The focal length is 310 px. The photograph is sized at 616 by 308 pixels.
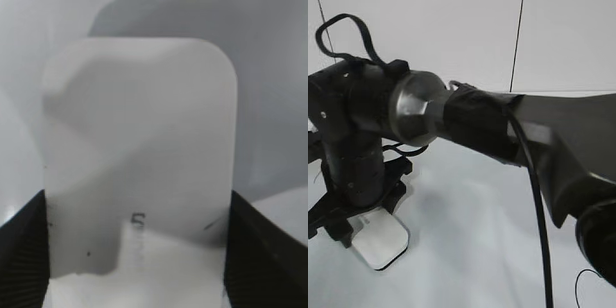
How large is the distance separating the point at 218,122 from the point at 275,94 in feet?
0.138

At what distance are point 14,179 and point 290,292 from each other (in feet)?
0.379

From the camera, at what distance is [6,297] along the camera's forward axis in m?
0.073

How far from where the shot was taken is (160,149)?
0.095 metres

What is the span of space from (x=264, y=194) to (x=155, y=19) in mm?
83

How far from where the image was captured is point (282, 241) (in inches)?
3.27

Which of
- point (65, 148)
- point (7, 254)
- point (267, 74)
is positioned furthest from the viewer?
point (267, 74)

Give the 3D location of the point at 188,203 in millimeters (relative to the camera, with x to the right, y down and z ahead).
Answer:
(11, 15, 99)

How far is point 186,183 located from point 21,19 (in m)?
0.090

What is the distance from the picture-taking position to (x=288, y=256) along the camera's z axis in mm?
77

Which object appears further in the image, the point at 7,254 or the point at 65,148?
the point at 65,148

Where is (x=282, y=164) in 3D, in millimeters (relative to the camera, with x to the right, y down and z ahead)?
(52, 4, 131)

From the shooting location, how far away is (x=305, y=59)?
0.120 m

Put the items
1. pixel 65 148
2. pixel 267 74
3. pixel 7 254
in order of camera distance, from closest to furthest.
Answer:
pixel 7 254 < pixel 65 148 < pixel 267 74

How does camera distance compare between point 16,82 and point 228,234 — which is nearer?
point 228,234

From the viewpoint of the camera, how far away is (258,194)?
0.135 metres

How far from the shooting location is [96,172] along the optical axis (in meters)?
0.096

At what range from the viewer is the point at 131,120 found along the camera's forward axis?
0.305 feet

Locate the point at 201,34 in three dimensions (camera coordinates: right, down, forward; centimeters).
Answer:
(1.8, -4.5, 11.9)

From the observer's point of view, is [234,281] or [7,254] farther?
[234,281]

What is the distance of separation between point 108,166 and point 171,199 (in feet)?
0.073

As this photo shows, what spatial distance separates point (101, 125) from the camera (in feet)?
0.306
